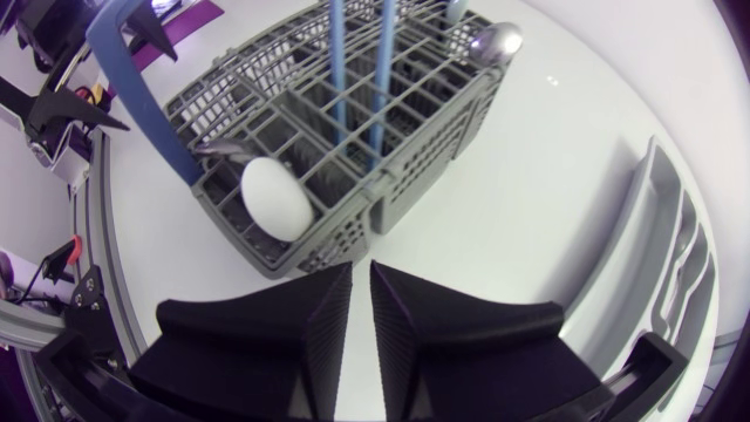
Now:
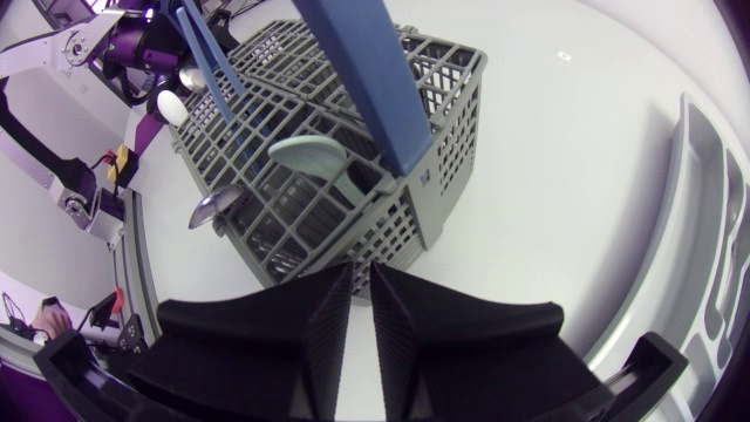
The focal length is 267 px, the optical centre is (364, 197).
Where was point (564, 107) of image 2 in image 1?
[546, 126]
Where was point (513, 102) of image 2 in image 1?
[503, 112]
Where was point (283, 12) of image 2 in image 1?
out of view
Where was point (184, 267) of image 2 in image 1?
[149, 222]
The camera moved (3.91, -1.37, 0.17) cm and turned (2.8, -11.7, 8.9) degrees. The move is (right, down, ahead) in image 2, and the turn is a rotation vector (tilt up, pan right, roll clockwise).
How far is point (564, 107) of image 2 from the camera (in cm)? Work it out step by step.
Same point in image 1: (546, 126)
Lens distortion: too large to triangulate
Depth: about 21.1 cm
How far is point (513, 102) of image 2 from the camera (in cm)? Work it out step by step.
Same point in image 1: (503, 112)
Lens distortion: too large to triangulate
Depth: about 23.1 cm
